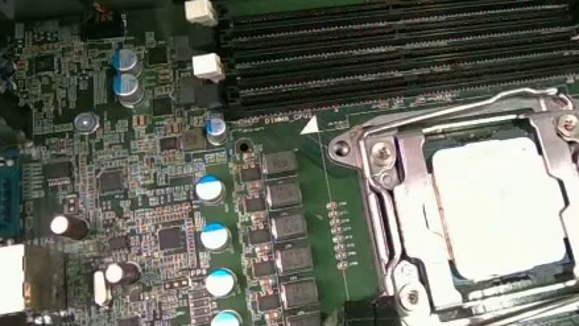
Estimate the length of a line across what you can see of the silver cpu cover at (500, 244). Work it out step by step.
True size ≈ 7.4 cm
Endpoints: (454, 107), (526, 319)
Size in pixels = √((526 − 454)² + (319 − 107)²) = 224 px
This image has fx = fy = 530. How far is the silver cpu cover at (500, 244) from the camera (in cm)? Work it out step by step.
Distance = focal length × true size / size in pixels = 530 × 7.4 / 224 = 17.5 cm
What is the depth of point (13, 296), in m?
0.13
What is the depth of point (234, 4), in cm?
19.0
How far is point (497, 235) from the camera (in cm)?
16.9
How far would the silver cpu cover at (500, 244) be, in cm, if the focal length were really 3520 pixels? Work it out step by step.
Distance = focal length × true size / size in pixels = 3520 × 7.4 / 224 = 116.3 cm
